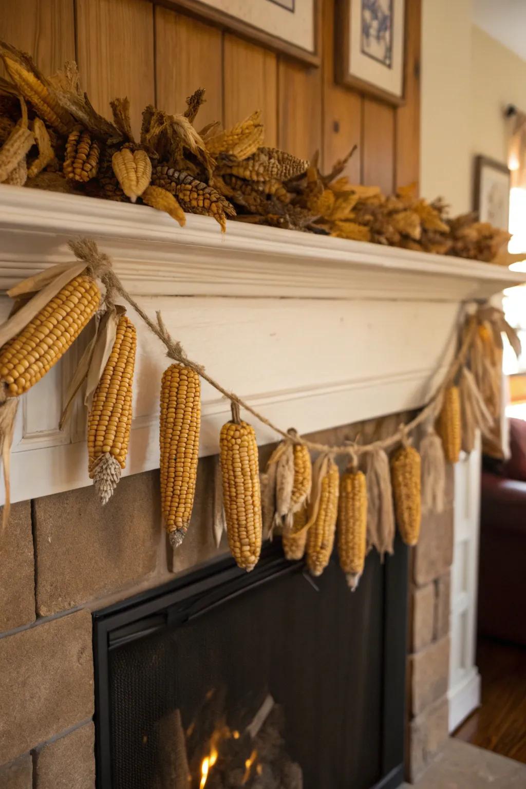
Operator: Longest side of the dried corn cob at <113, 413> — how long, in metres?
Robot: 0.187 metres, roughly.
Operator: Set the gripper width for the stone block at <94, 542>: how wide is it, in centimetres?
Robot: Roughly 17.6 centimetres.
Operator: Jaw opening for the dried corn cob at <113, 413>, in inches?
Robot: 1.6 inches or so.
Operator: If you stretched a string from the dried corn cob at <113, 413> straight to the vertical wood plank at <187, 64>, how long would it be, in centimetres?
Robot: It comes to 52.6 centimetres.
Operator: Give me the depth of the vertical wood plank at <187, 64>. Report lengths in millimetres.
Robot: Maybe 1274 millimetres.
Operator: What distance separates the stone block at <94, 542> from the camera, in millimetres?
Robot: I'd say 1117 millimetres.
